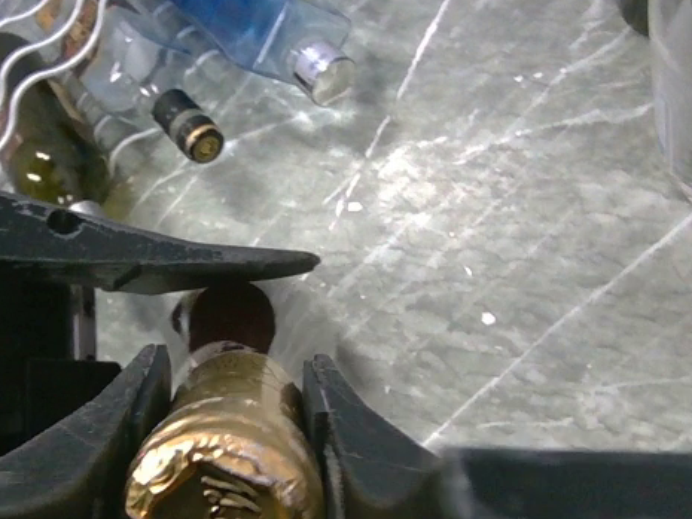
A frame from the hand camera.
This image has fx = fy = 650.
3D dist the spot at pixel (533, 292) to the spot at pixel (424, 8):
0.208m
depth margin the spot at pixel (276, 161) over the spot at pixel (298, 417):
0.335m
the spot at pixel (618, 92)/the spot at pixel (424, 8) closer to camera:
The spot at pixel (618, 92)
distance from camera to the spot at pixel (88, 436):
0.088m
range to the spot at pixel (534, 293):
0.357m
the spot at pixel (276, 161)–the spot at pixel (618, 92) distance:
0.215m
